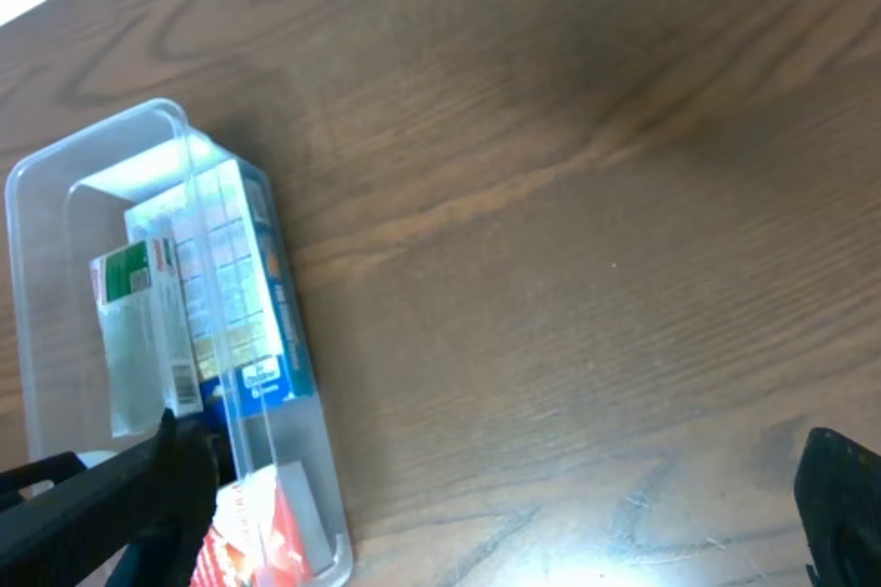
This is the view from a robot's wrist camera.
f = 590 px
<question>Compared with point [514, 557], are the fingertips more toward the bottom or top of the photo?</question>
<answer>top</answer>
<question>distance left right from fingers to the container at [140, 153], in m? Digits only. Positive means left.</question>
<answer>0.241</answer>
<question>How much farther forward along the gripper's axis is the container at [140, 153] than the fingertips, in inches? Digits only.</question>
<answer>11.9</answer>
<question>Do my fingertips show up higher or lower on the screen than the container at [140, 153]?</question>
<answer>lower</answer>
